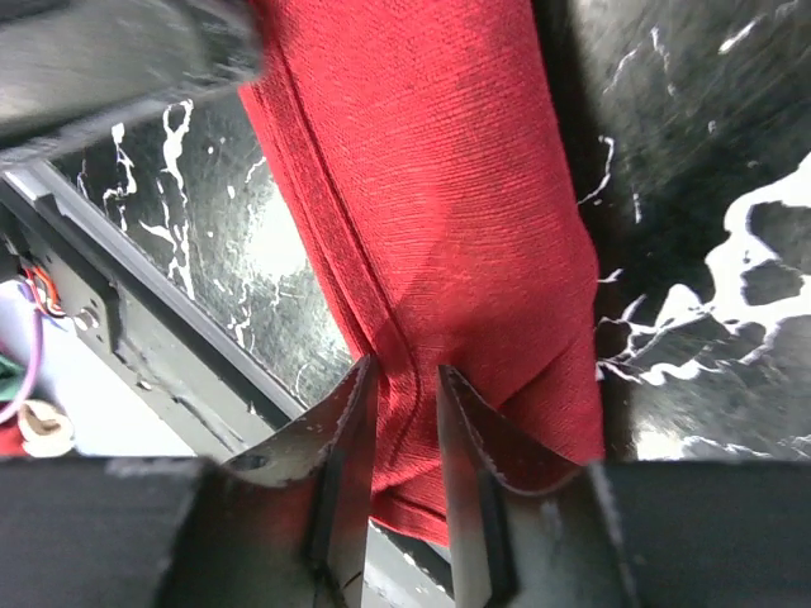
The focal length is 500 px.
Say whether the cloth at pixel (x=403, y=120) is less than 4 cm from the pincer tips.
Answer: No.
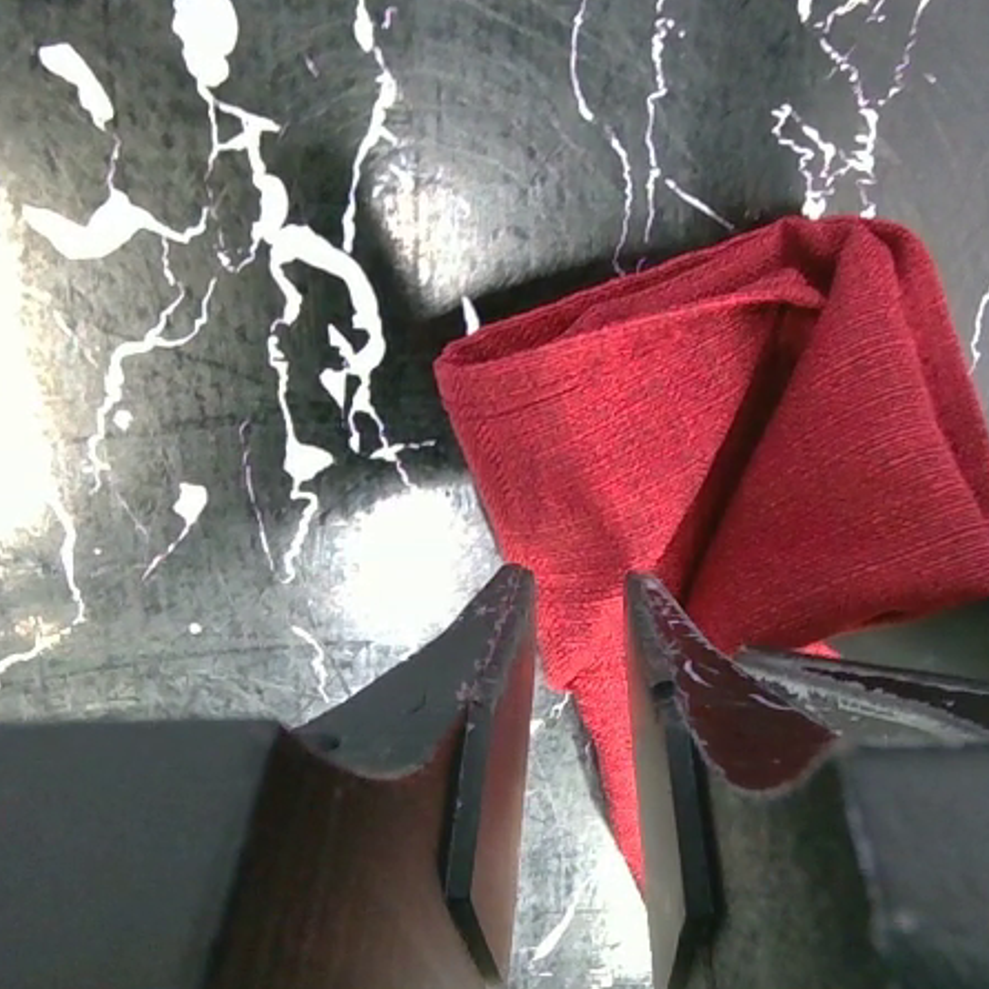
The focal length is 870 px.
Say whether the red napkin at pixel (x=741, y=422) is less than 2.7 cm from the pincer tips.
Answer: No.
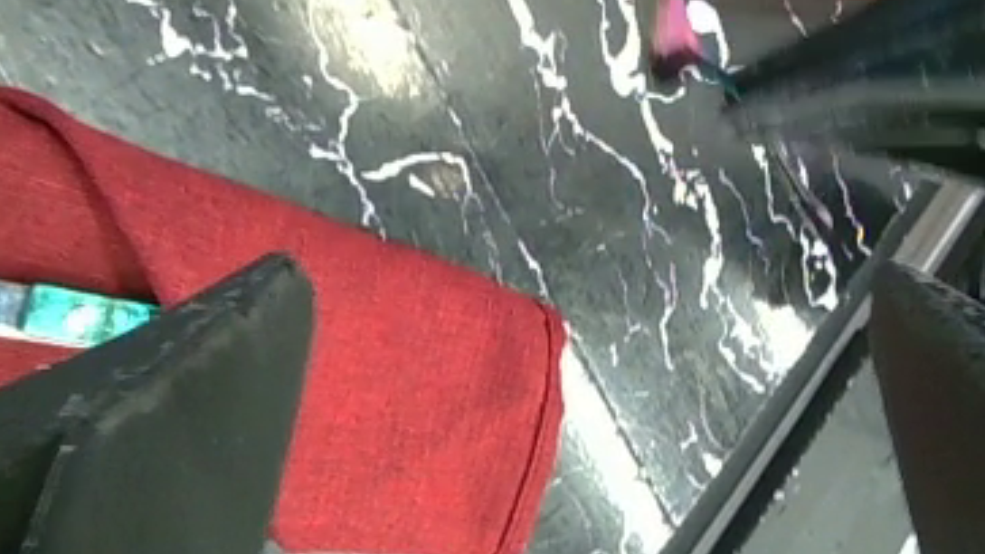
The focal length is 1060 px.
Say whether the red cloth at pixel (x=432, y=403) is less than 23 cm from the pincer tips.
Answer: Yes.
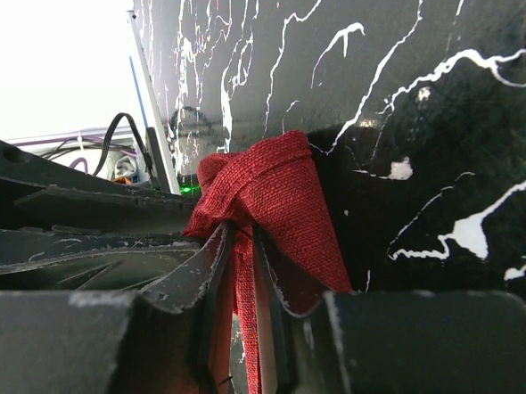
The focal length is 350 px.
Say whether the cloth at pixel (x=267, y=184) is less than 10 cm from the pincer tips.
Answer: Yes.
